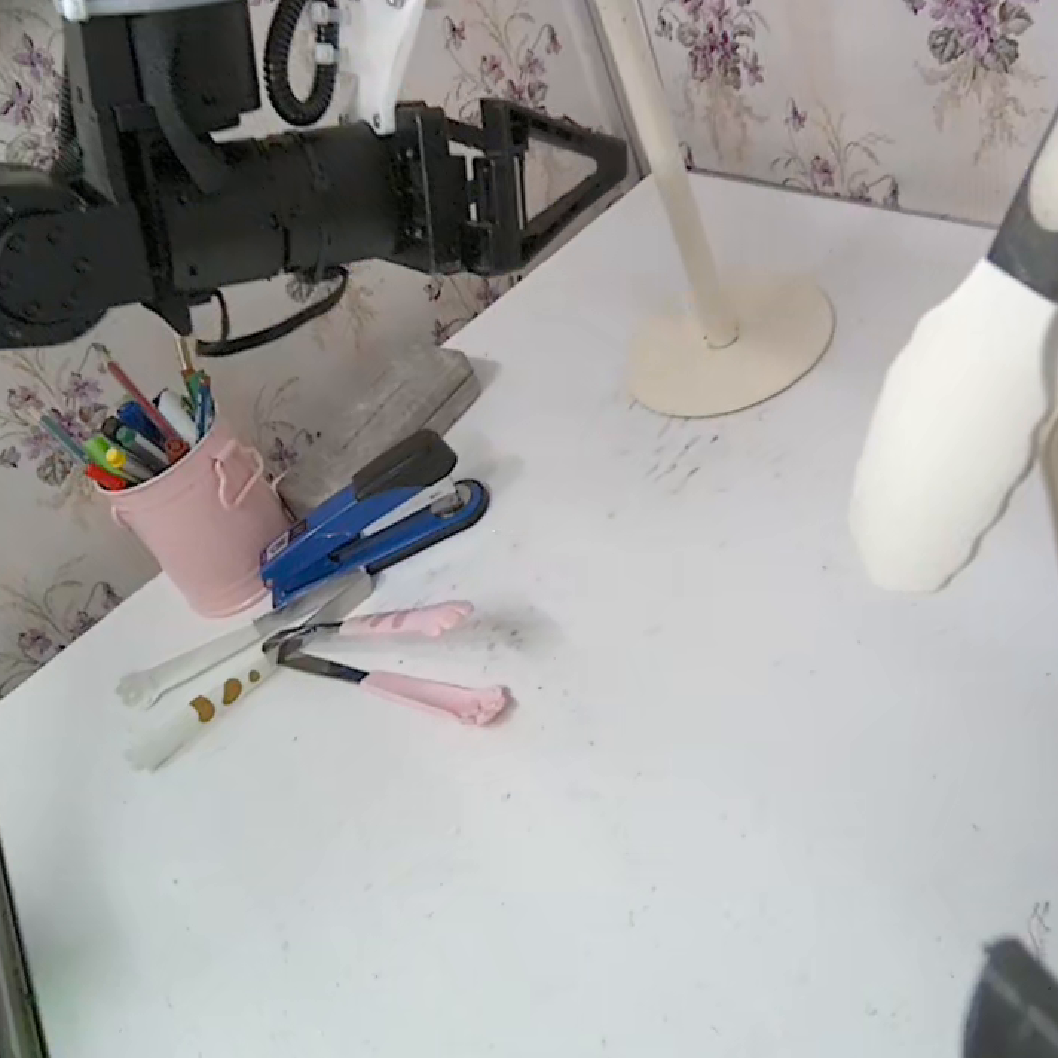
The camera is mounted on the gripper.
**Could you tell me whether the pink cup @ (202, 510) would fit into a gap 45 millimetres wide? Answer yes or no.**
No

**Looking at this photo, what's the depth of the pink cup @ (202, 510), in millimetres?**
641 millimetres

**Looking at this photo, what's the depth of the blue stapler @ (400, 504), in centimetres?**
67 centimetres

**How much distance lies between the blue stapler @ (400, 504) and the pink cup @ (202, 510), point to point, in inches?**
5 inches

